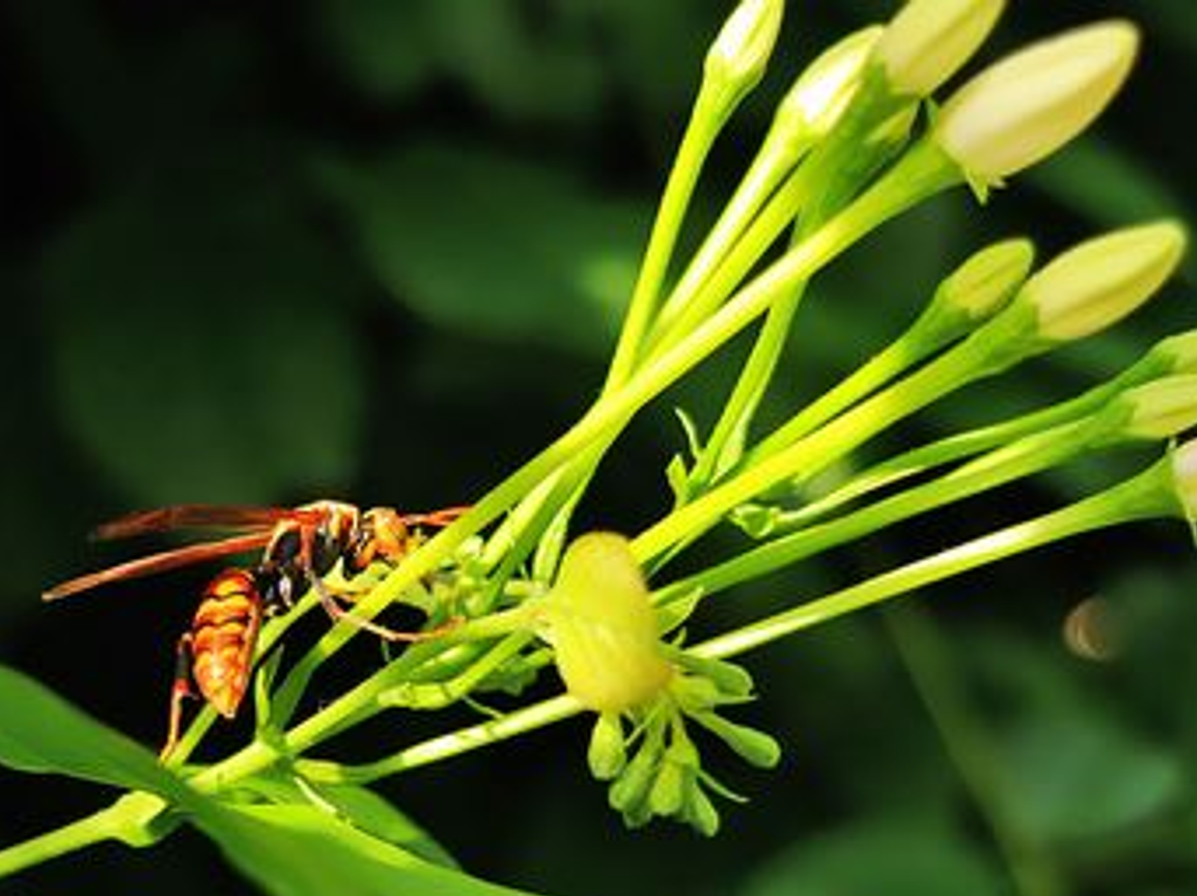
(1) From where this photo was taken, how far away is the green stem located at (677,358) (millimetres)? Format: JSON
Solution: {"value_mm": 250}
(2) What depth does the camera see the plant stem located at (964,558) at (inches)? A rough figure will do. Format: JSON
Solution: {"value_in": 11}
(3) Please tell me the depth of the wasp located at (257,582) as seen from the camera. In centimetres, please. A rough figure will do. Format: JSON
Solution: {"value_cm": 28}
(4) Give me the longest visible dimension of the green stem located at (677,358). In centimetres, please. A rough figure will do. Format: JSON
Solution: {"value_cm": 4}
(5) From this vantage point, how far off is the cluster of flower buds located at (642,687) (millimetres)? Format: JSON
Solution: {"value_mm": 245}
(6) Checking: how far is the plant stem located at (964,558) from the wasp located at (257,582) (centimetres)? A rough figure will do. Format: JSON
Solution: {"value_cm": 5}
